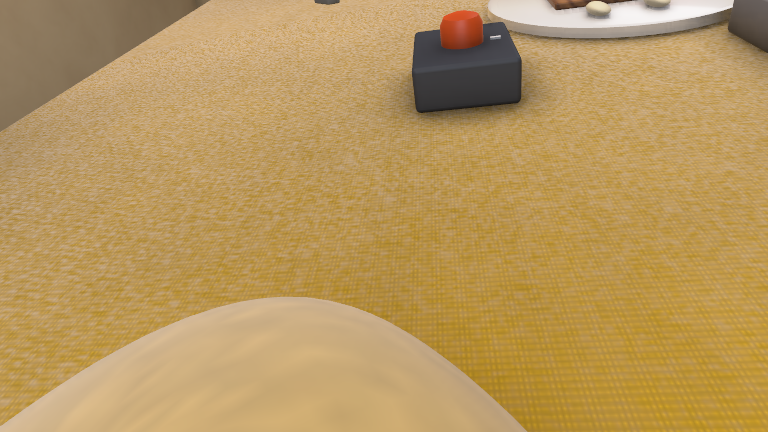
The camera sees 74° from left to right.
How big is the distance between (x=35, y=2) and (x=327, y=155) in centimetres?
201.0

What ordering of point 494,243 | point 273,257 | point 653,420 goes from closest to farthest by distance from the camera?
point 653,420 → point 494,243 → point 273,257

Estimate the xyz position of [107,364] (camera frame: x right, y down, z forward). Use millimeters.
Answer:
(-68, 37, 125)

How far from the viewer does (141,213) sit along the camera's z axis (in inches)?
15.97

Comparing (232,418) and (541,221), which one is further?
(541,221)

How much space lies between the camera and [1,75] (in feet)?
5.550

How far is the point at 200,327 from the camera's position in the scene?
0.132 meters

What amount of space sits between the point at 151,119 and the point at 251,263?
344 millimetres

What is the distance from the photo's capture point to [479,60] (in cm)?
46.0

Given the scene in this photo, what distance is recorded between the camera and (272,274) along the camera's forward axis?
31.8cm

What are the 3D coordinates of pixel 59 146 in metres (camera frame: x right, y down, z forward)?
(-0.356, -0.076, 0.555)

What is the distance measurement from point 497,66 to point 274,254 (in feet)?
0.877

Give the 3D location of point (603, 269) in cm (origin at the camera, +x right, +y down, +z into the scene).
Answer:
(12.2, 3.0, 28.0)

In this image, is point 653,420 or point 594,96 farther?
point 594,96

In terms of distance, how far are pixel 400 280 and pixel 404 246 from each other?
32 millimetres

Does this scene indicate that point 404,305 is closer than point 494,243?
Yes

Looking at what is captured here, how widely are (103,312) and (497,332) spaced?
0.236 meters

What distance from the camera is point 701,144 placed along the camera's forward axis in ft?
1.225

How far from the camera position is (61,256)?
0.370 metres

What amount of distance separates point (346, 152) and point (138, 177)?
19.3cm

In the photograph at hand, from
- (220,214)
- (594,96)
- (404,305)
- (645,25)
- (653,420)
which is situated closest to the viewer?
(653,420)

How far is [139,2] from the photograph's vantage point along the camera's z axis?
8.216ft

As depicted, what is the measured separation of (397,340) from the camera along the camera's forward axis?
0.128 m
